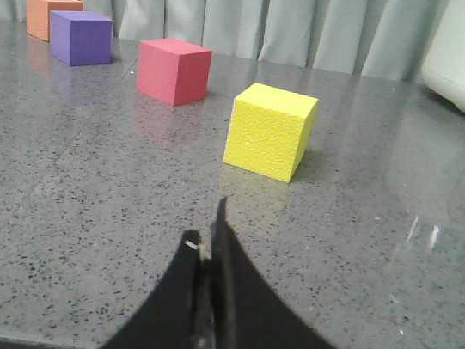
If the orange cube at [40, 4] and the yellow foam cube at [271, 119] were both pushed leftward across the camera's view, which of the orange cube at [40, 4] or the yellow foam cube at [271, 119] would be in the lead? the orange cube
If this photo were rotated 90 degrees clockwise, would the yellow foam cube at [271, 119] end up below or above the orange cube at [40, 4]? below
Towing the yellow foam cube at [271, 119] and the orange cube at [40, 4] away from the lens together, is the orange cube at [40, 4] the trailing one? no
